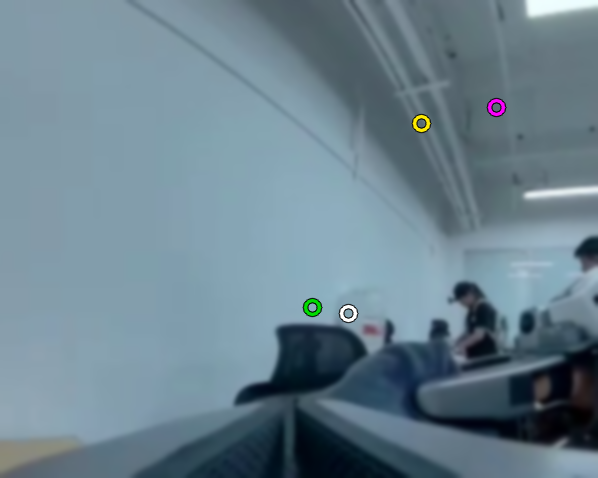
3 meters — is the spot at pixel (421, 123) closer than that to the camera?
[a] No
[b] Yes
b
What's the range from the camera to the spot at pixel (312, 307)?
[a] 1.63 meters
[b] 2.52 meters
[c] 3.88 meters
a
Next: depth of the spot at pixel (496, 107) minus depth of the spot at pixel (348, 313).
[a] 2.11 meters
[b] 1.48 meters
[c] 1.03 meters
b
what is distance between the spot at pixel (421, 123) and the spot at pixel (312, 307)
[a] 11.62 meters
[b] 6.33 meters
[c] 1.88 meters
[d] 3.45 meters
c
